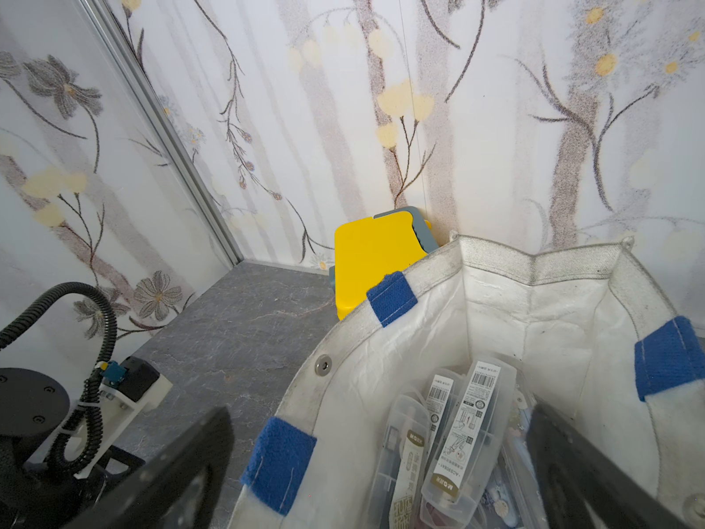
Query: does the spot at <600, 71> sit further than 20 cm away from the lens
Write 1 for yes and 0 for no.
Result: 1
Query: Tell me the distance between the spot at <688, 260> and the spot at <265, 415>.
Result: About 63.8 cm, straight-line.
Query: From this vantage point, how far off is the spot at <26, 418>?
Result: I'd estimate 22.2 cm.
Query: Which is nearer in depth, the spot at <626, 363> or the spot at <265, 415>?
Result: I'd say the spot at <626, 363>.
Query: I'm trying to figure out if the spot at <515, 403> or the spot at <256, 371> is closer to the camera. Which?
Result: The closer one is the spot at <515, 403>.
